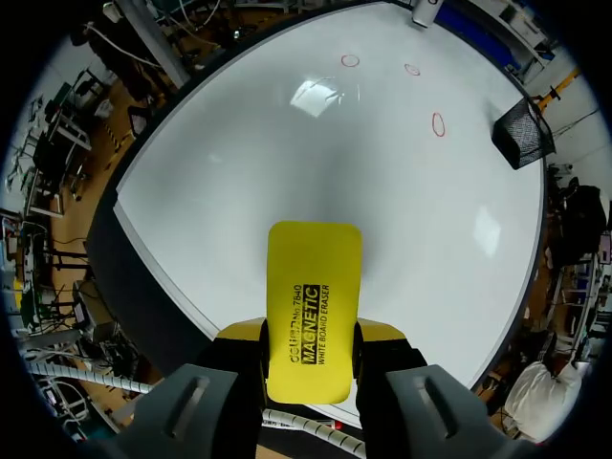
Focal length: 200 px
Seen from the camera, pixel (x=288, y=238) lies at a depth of 9.7cm.
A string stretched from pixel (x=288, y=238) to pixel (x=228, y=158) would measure 14.6cm.
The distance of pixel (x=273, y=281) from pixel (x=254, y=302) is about 9.5cm.
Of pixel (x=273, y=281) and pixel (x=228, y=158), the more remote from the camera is pixel (x=228, y=158).
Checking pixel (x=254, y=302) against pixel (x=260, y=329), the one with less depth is pixel (x=260, y=329).
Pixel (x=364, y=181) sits 18.5cm from the camera.
